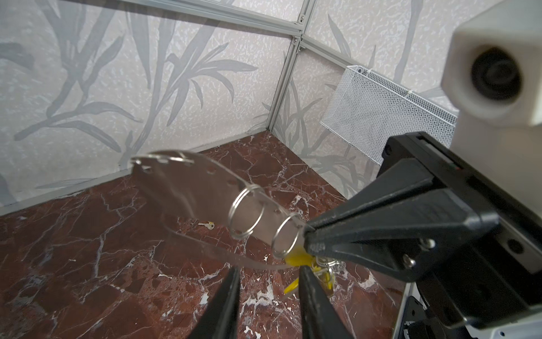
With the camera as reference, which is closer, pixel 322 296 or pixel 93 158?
pixel 322 296

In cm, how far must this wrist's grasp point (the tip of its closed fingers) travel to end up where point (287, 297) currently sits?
40.3

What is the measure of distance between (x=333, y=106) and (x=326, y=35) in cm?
23.6

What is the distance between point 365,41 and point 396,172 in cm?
64.3

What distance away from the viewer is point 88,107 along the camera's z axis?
409 mm

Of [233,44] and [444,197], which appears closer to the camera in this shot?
[444,197]

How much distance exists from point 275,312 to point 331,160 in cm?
56.2

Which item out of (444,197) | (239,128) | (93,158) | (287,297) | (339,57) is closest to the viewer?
(444,197)

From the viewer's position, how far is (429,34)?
495 mm

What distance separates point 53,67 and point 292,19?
646 millimetres

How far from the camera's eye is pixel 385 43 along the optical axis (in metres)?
0.56

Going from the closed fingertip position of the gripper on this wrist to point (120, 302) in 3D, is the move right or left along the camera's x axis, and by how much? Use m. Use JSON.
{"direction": "left", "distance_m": 0.269}

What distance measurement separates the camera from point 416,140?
0.14 metres

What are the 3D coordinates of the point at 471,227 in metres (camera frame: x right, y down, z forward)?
(0.094, 0.025, 0.088)

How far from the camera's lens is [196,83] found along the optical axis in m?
0.56

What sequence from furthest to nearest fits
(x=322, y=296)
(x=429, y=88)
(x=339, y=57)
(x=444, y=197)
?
1. (x=339, y=57)
2. (x=429, y=88)
3. (x=444, y=197)
4. (x=322, y=296)

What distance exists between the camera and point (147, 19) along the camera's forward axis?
0.39m

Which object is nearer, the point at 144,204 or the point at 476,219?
the point at 476,219

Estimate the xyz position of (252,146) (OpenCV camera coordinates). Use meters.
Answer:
(-0.071, -0.086, 0.775)

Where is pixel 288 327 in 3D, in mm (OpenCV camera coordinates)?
(39, 306, 393)

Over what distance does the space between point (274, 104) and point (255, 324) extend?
0.75m

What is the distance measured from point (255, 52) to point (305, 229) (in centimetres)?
66.1

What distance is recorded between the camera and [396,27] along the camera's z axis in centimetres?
53.3

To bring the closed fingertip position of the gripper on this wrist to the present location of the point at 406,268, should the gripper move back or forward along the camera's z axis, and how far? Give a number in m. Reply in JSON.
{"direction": "forward", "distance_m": 0.023}

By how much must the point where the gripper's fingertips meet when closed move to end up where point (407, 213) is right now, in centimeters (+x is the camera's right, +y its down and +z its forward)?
(7.3, -2.9, 0.6)

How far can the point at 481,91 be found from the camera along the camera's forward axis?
0.259ft

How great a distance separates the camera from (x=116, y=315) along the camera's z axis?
0.33m
